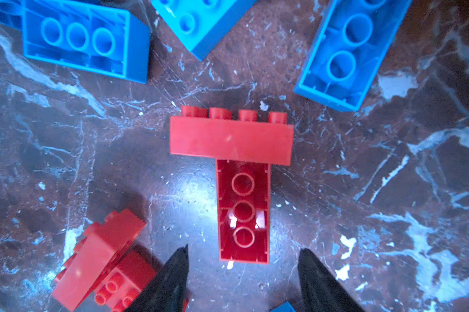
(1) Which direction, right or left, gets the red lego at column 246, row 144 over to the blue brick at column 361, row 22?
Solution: Right
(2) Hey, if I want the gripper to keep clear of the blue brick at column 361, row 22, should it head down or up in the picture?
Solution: Down
